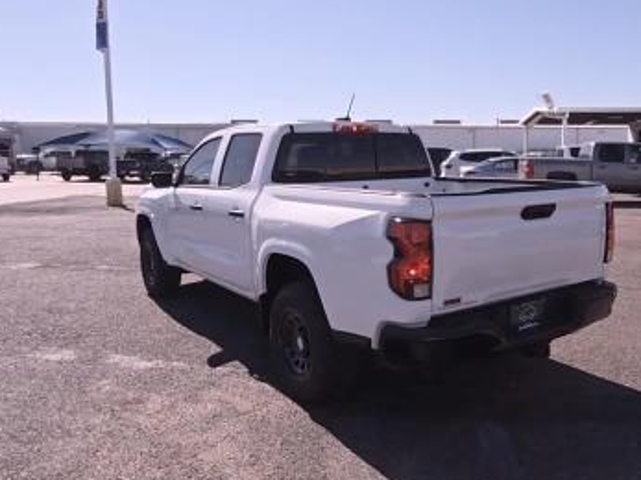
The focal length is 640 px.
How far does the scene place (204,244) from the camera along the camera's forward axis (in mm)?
5871

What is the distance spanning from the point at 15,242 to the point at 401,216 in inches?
424

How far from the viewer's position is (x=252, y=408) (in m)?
4.28

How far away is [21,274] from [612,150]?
16.1 metres

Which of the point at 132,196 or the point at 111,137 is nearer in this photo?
the point at 111,137

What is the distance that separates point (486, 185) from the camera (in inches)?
212

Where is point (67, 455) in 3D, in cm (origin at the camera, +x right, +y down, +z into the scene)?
(-140, 121, 377)

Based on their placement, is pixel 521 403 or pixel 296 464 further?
pixel 521 403

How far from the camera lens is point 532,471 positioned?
10.7 feet

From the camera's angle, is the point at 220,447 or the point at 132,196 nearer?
the point at 220,447

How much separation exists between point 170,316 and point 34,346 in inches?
50.1

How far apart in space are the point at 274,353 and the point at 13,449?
5.33 feet

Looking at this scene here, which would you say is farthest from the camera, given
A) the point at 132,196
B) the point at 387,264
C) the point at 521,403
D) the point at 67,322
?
the point at 132,196

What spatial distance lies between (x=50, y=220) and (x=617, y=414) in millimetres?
14948

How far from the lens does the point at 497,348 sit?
11.8 ft

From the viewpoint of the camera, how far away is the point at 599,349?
5143 millimetres

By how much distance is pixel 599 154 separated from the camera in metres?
18.4

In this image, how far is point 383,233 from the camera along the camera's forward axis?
341 centimetres

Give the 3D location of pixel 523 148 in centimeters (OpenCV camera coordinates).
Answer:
(1390, -625, 4233)

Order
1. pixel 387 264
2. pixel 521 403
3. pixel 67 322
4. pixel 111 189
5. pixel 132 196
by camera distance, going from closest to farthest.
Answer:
1. pixel 387 264
2. pixel 521 403
3. pixel 67 322
4. pixel 111 189
5. pixel 132 196

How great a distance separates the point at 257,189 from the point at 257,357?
55.1 inches

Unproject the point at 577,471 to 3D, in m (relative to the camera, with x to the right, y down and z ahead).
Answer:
(1.35, 1.21, 3.24)

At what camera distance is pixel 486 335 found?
11.4 feet
